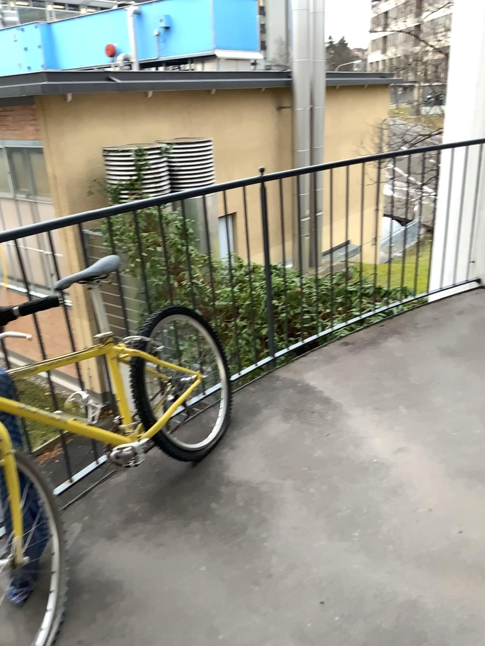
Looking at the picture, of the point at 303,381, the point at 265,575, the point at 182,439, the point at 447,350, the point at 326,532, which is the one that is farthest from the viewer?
the point at 447,350

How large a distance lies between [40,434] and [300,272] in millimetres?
1750

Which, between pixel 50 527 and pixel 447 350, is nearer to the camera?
pixel 50 527

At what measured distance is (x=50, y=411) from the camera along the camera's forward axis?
1645 mm

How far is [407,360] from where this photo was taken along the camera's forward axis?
9.50ft

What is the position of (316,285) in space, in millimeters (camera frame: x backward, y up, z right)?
(-3074, 176, 426)

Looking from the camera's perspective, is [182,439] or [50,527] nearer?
[50,527]

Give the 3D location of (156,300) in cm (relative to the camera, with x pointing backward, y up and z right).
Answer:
(-226, 7, -36)

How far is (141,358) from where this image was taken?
204 cm

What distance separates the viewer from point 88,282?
77.4 inches

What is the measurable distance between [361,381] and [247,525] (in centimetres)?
113

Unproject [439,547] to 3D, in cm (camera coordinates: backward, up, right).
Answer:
(-171, -74, 63)

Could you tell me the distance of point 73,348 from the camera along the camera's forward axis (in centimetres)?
190

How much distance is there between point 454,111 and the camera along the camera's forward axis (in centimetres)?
410

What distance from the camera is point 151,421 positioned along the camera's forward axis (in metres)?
2.03

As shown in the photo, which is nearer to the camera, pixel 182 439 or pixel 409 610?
pixel 409 610

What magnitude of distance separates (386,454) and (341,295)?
128 cm

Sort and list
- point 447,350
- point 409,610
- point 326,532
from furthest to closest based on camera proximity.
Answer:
point 447,350 > point 326,532 > point 409,610

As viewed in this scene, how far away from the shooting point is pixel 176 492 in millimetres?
2006

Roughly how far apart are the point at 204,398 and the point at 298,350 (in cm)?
79

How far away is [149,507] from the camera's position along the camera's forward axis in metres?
1.93

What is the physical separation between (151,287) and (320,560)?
1.22 metres

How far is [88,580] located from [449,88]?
13.3 ft
